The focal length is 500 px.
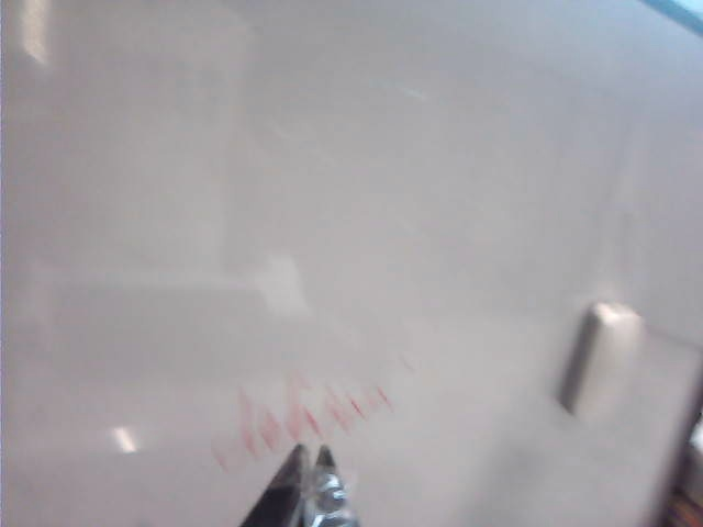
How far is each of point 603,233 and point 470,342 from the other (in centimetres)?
18.0

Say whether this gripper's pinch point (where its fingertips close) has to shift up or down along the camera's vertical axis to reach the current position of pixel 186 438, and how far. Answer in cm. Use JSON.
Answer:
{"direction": "down", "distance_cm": 7.2}

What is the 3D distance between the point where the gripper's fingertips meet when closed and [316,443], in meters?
0.294

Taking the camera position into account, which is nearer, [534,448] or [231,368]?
[231,368]

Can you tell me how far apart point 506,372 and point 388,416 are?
5.32 inches

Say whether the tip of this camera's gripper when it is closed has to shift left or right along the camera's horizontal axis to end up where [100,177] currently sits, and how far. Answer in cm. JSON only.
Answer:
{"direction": "left", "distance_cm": 12.3}

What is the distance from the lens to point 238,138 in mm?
284

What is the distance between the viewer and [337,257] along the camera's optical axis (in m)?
0.344

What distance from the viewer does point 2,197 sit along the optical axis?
23.4 cm

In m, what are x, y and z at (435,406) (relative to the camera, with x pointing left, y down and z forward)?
(-0.065, 0.123, 0.432)

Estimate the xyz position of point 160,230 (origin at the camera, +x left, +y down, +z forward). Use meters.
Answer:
(0.112, -0.019, 0.279)

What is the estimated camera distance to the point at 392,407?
0.405 m

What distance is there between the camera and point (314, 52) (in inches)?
11.24

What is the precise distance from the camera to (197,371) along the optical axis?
311 millimetres

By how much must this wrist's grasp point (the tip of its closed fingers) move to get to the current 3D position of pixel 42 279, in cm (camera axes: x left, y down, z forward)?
(15.3, -3.0, 16.0)

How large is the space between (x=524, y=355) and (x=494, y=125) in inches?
8.83

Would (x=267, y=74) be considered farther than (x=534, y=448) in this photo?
No

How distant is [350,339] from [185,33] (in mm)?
222

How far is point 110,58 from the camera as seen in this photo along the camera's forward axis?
238 millimetres

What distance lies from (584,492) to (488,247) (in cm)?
38.4

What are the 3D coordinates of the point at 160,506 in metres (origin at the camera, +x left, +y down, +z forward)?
(0.127, 0.154, 0.320)

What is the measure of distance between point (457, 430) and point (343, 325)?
0.577 ft

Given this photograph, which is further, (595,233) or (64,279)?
(595,233)

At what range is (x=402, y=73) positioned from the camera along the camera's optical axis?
0.319 metres

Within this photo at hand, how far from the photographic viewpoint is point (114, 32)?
0.774ft
